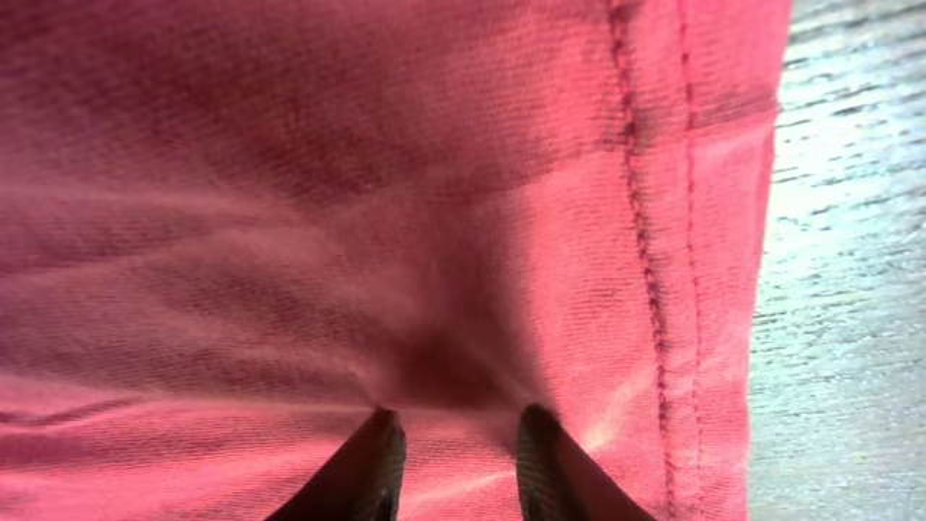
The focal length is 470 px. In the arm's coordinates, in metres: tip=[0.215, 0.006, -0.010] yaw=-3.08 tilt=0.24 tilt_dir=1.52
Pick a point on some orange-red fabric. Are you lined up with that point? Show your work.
Orange-red fabric: pixel (400, 204)
Going straight down, the gripper lands at: (457, 431)
Error right in the image ~ -0.007 m
Error up in the image ~ 0.053 m
Image right, in the arm's axes = (cos(yaw), sin(yaw)) = (cos(-3.08), sin(-3.08)) = (-0.998, -0.062)
Image up, in the arm's axes = (-sin(yaw), cos(yaw)) = (0.062, -0.998)
Move = error right * image right + error up * image up = -0.007 * (-0.998, -0.062) + 0.053 * (0.062, -0.998) = (0.010, -0.052) m
Target = tip + move = (0.215, 0.006) + (0.010, -0.052) = (0.225, -0.046) m
Length of the move = sqrt(0.010**2 + (-0.052)**2) = 0.053 m
Lined up (within 0.02 m)? 0.053 >= 0.02, so no
